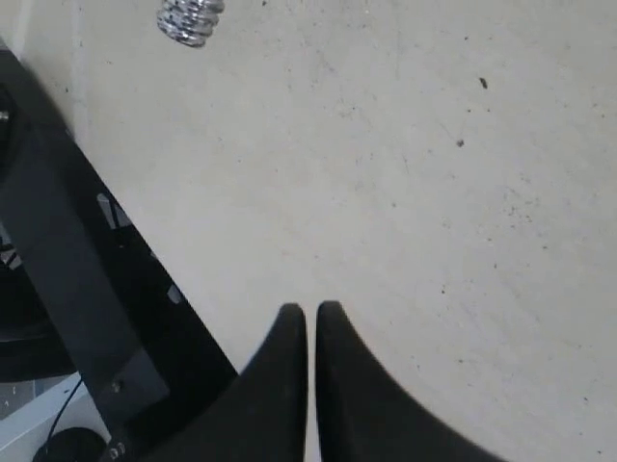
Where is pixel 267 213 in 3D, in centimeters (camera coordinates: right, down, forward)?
(-2.0, 0.1, 24.4)

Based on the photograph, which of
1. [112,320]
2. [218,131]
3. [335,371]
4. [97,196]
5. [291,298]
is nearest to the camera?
[335,371]

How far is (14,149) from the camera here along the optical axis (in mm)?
358

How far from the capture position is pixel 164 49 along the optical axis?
0.942 feet

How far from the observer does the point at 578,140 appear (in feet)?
0.51

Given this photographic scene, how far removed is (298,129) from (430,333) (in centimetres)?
11.0

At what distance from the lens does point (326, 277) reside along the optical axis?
0.22 m

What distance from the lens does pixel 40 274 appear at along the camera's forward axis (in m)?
0.41

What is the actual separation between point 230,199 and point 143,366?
0.790 ft

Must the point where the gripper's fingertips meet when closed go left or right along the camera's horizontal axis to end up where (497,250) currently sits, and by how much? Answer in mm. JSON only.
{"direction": "right", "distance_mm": 68}

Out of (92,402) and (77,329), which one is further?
(92,402)

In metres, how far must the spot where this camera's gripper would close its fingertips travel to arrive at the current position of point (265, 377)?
0.04

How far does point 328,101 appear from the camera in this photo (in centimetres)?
21.6

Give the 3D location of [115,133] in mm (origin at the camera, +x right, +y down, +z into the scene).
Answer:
(-130, -53, 326)

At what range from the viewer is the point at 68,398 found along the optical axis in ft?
1.49

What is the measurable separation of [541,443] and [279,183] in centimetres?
15.3

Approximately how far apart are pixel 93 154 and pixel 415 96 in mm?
251

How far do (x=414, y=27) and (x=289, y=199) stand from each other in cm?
9.6

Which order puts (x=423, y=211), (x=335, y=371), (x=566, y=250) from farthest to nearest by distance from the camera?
(x=423, y=211)
(x=566, y=250)
(x=335, y=371)

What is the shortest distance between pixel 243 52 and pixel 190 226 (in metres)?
0.10

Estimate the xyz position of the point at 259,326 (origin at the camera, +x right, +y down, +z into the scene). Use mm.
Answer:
(-25, 61, 253)

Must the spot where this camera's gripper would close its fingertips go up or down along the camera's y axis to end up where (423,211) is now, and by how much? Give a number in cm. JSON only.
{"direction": "up", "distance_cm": 3.4}

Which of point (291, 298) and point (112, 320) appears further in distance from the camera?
point (112, 320)

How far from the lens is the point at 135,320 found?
412mm

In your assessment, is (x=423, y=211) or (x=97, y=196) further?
(x=97, y=196)

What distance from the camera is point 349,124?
0.21 meters

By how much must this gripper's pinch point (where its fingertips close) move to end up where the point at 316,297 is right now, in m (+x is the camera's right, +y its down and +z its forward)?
(0.003, 0.008, 0.108)
